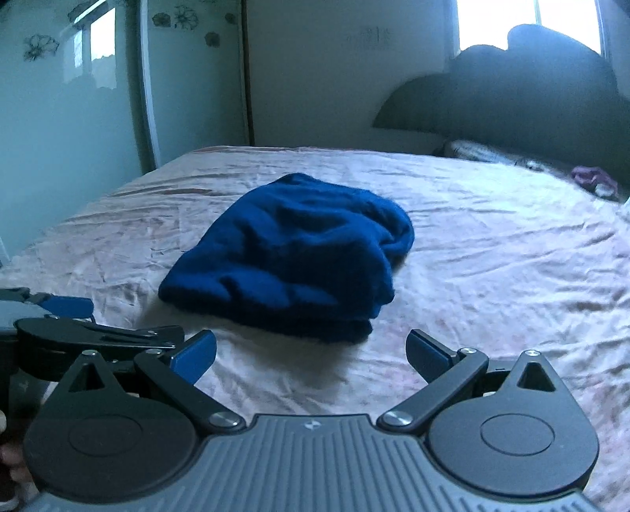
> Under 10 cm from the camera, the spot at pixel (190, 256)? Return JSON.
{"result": false}
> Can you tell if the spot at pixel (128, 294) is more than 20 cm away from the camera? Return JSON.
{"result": true}
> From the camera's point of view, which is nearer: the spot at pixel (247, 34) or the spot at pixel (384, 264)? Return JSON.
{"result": "spot at pixel (384, 264)"}
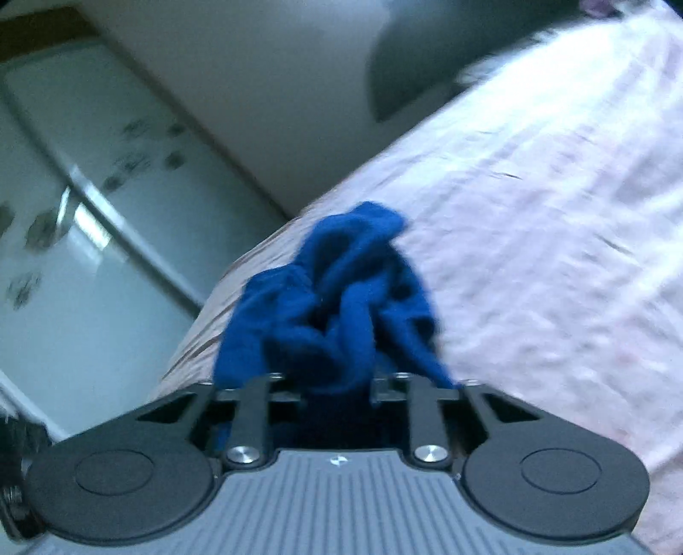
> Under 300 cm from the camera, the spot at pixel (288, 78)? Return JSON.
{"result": true}
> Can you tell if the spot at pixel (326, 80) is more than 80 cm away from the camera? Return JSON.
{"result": true}
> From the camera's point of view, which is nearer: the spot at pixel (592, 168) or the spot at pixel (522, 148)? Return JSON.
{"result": "spot at pixel (592, 168)"}
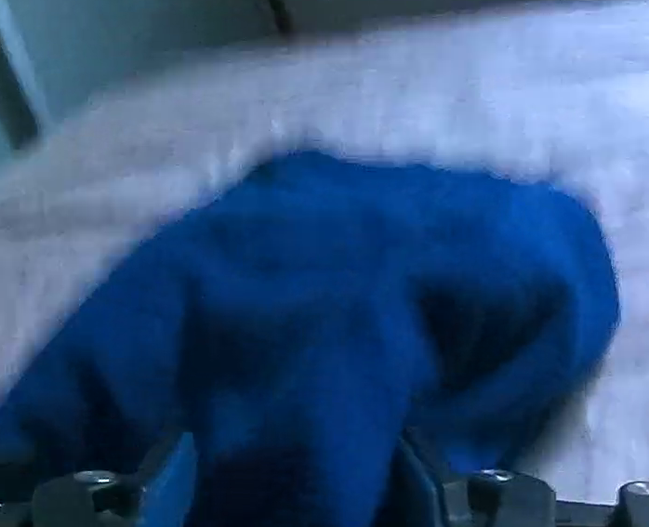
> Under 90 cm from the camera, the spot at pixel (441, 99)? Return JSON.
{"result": true}
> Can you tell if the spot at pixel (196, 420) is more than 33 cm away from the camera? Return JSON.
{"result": false}
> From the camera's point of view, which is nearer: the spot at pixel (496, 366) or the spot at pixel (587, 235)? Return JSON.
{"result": "spot at pixel (496, 366)"}
